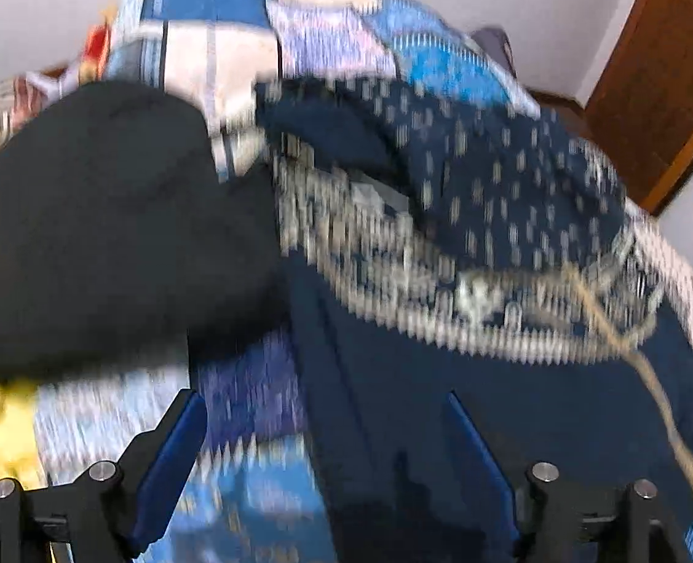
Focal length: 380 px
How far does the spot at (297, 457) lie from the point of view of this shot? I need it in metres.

Roughly 0.196 m from the viewpoint.

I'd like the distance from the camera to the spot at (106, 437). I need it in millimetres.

Approximately 186 mm.

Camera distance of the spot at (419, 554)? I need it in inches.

It's 5.6 in away.

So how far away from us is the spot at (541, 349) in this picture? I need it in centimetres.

20.9 cm, roughly.

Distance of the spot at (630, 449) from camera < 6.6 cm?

nope

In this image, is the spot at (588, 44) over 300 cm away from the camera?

nope

